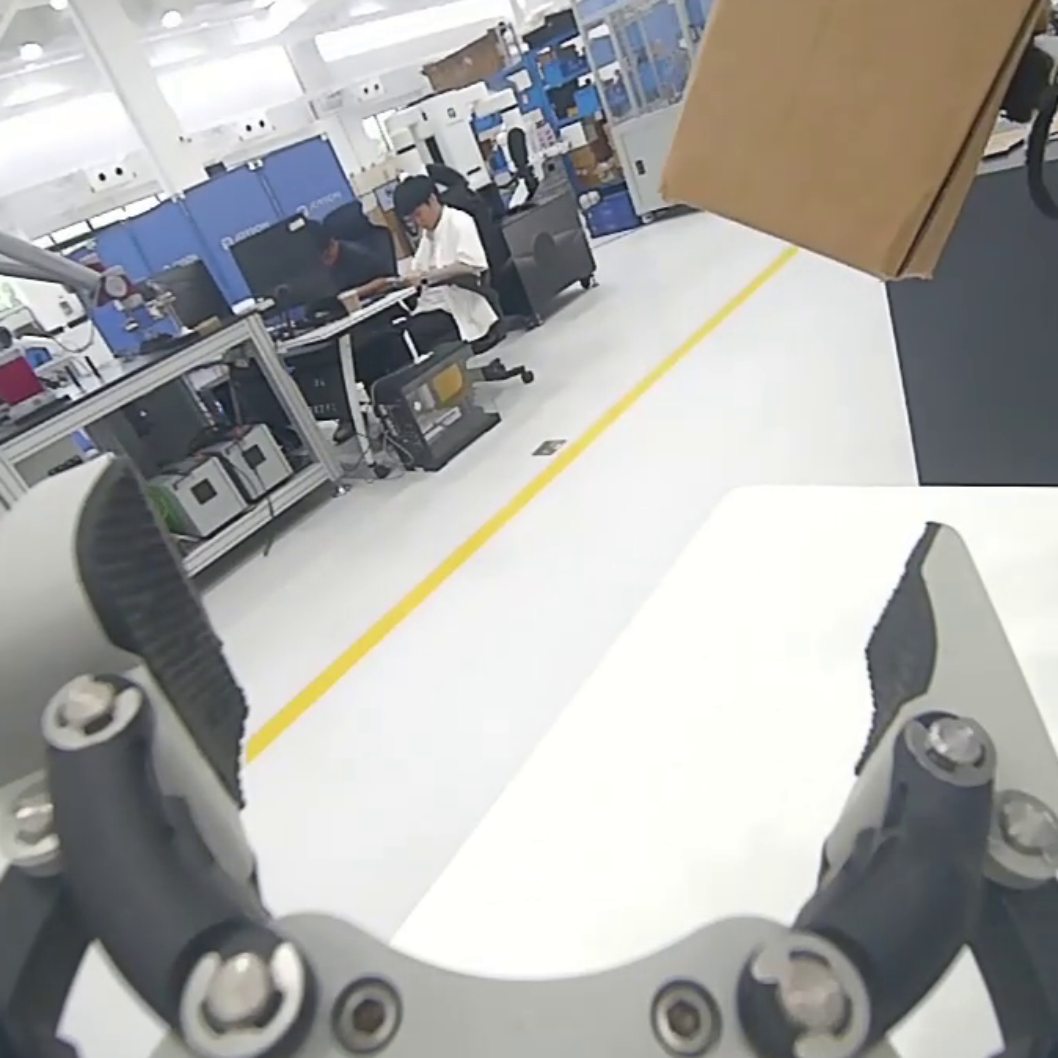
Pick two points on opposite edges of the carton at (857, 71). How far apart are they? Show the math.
Actual size ≈ 7.9 cm
Edge pixels: (710, 17), (994, 122)
Size in the image = sqrt((994 - 710)^2 + (122 - 17)^2) = 303 px
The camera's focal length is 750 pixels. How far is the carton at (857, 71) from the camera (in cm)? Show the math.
Distance = focal length * actual size / size in the image = 750 * 7.9 / 303 = 19.6 cm
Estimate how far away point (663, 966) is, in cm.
6.1
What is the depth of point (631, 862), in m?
0.608
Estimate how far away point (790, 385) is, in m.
2.732
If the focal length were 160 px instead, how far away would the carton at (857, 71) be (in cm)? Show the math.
Distance = focal length * actual size / size in the image = 160 * 7.9 / 303 = 4.2 cm
